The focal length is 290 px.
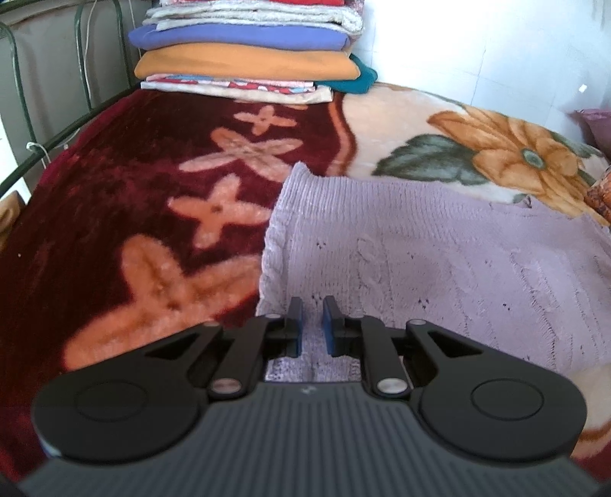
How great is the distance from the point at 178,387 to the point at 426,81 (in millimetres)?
890

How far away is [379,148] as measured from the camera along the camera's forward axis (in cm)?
42.7

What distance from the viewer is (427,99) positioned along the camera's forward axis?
1.891 ft

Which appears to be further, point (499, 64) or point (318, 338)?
point (499, 64)

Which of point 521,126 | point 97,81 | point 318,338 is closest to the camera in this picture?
point 318,338

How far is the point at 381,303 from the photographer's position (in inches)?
7.18

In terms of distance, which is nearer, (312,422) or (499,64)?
(312,422)

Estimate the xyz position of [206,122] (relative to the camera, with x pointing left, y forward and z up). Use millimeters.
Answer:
(166, 412, 182)

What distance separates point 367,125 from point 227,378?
492mm

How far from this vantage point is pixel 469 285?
198 millimetres

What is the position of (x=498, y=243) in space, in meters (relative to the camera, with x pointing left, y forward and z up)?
(-0.191, 0.242, -0.008)

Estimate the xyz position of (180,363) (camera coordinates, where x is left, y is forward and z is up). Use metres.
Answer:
(0.035, 0.065, -0.034)

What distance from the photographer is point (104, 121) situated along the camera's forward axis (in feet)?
1.11

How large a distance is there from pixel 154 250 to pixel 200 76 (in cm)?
42.6

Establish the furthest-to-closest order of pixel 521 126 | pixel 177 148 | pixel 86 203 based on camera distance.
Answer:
pixel 521 126 > pixel 177 148 > pixel 86 203

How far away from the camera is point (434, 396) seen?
0.05 meters

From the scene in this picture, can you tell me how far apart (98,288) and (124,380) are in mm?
170

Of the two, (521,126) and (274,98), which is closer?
(274,98)

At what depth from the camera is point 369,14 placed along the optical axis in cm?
57.3

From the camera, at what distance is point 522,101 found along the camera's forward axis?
0.66m

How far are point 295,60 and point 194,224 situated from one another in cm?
38.4

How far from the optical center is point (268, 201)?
0.29 m

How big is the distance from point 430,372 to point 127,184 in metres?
0.33
